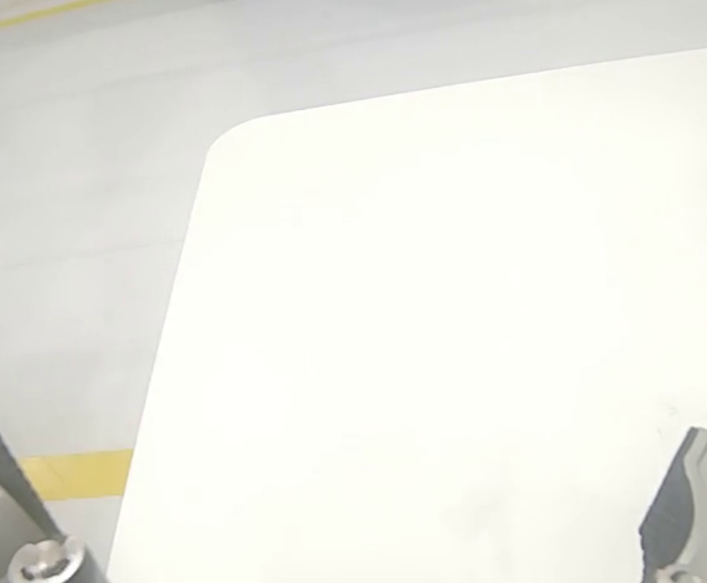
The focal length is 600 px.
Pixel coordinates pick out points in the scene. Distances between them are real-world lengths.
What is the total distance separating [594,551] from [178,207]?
1673mm

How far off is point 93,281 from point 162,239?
215 mm

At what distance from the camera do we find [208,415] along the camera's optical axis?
1.151ft

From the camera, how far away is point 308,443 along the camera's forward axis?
0.323 metres

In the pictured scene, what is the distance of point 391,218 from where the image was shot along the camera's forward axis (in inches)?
17.55

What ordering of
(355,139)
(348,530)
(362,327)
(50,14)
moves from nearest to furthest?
(348,530) → (362,327) → (355,139) → (50,14)

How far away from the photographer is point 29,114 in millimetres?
2360

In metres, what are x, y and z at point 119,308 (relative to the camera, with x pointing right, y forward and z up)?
(-0.592, 1.536, -0.044)

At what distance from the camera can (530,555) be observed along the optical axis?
0.839ft

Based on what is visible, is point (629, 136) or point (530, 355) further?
point (629, 136)

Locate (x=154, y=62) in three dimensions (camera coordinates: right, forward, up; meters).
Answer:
(-0.751, 2.435, 0.853)

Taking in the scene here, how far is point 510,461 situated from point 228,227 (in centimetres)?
28.8

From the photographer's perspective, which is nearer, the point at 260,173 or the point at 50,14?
the point at 260,173

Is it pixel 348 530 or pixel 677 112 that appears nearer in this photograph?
pixel 348 530

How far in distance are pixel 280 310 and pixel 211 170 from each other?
19.1cm

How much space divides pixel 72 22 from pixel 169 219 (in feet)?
5.590

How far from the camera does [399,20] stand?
224.6 cm

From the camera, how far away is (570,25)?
2.003 meters

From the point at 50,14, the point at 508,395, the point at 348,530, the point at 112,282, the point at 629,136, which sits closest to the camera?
the point at 348,530

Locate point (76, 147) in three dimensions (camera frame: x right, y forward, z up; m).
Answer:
(-0.927, 2.116, 0.474)

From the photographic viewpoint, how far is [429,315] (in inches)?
14.70

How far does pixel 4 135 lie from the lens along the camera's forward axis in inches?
90.27

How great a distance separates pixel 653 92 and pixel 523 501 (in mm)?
378
